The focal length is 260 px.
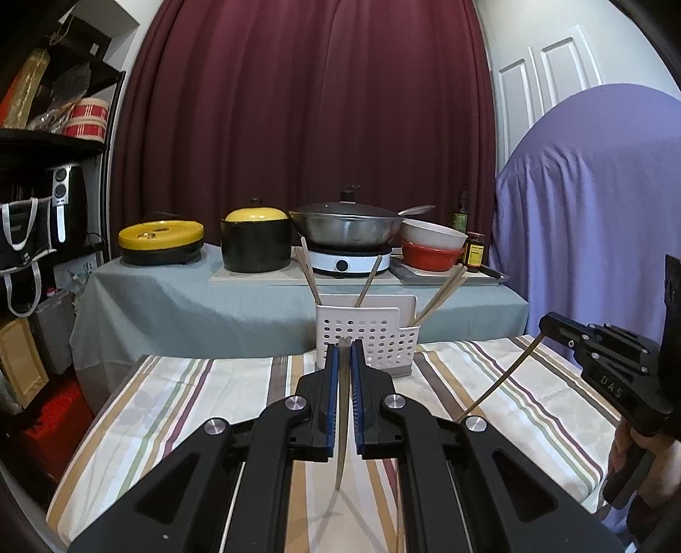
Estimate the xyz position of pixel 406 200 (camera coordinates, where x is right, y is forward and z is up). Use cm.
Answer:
(27.6, 108.6, 37.5)

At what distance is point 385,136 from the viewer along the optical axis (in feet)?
3.197

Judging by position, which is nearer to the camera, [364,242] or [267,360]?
[267,360]

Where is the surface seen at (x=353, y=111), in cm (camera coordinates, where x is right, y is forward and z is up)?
(4.1, 90.2, 72.2)

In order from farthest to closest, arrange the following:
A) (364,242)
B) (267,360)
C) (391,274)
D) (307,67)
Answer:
1. (307,67)
2. (391,274)
3. (364,242)
4. (267,360)

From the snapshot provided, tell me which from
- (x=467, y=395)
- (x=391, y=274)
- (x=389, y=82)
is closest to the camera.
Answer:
(x=467, y=395)

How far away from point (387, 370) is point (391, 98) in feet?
3.594

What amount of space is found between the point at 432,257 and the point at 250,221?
0.516m

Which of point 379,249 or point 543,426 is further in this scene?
point 379,249

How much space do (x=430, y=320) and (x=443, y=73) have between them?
3.822 feet

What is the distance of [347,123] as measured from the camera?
925 millimetres

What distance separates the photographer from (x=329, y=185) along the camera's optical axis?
1002 millimetres

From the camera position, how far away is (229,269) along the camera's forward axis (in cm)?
69.8

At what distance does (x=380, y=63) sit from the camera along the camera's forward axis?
836 mm

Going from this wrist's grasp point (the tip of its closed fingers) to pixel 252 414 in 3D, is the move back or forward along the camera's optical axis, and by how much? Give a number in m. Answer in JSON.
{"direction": "forward", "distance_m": 0.221}

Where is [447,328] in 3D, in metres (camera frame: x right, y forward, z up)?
(0.275, 0.649, -0.113)

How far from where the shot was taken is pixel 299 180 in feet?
3.363

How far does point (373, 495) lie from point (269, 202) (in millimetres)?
1052

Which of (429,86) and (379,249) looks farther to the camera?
(429,86)

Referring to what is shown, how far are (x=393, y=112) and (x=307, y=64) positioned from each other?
441 mm

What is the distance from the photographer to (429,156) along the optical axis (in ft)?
3.361

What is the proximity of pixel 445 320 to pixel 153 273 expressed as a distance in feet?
2.544

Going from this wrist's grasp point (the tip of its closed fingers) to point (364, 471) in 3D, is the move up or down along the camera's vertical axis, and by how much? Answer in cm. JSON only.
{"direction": "down", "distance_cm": 19.8}

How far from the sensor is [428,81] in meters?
0.897

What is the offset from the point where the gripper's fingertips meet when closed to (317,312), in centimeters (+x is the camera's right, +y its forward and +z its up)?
(-4.2, 29.1, -0.8)

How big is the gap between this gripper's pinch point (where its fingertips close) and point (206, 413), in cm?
33.8

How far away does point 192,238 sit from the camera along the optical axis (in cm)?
66.7
